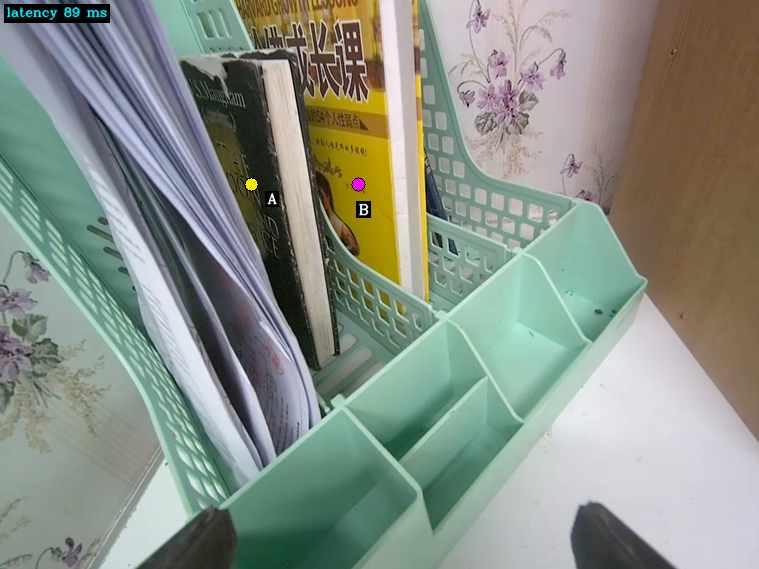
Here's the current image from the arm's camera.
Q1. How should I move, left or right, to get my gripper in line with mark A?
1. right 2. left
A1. 2

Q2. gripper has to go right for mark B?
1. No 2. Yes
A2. 1

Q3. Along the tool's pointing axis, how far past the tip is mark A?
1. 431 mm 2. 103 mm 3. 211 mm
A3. 3

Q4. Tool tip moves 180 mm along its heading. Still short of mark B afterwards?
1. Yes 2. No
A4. 1

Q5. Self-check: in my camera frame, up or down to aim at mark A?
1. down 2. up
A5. 2

